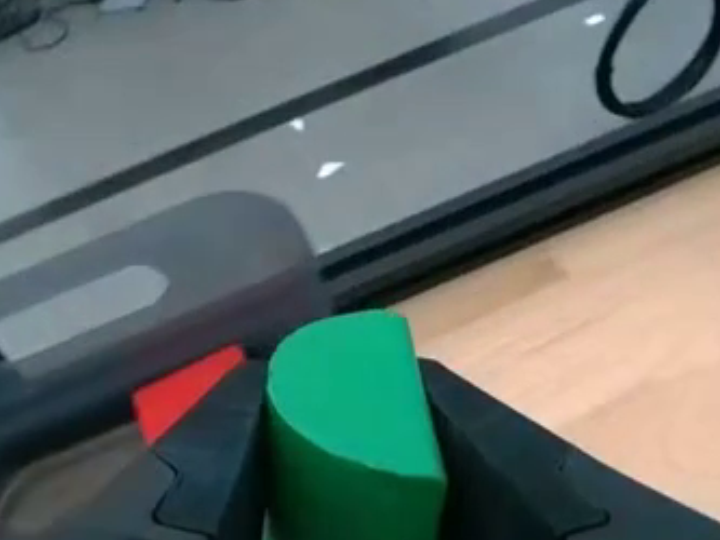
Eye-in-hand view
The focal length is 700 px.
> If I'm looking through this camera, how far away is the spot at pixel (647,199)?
0.273 m
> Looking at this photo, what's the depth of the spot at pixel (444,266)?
0.258 m
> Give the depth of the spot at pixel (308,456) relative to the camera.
0.083 m
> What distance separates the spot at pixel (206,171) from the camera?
1.544 m
